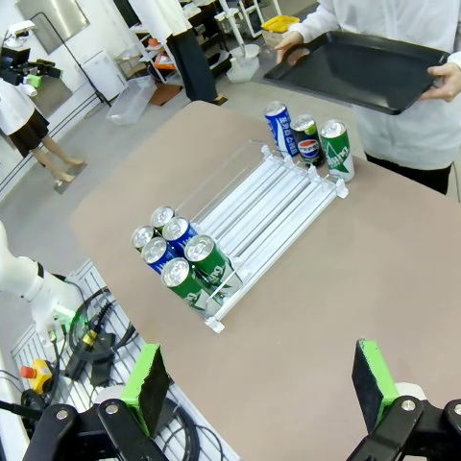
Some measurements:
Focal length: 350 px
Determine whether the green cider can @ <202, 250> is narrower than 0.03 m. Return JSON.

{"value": false}

